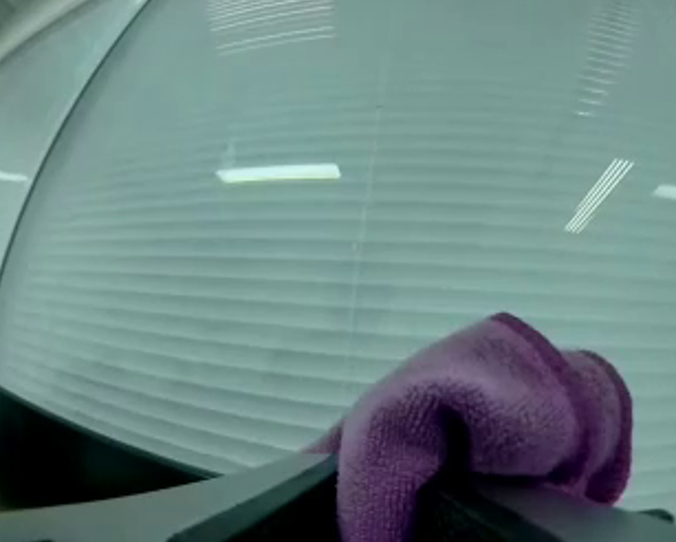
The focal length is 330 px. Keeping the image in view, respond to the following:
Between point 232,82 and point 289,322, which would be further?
point 232,82

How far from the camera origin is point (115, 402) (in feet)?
1.065

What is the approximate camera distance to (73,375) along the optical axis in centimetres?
35.0

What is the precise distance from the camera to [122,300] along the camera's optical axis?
363 mm

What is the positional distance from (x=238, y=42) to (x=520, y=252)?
0.530 metres

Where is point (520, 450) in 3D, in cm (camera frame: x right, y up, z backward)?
(4.5, -4.5, -6.9)

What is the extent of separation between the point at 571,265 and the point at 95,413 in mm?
524

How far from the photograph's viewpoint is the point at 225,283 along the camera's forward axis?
1.105 feet

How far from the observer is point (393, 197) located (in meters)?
0.324

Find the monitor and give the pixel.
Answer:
[25, 452]

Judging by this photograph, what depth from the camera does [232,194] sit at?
1.222 feet

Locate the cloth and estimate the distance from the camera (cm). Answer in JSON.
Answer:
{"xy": [474, 397], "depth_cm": 7.3}

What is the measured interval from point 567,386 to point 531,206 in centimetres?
26.3

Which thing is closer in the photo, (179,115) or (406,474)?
(406,474)

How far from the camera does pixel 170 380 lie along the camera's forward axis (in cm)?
31.7

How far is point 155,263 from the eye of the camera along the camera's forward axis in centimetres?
36.9

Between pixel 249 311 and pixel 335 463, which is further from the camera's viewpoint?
pixel 249 311

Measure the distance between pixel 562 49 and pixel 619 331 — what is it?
1.237ft

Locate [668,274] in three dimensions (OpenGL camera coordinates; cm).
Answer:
(31.3, -0.1, -22.9)
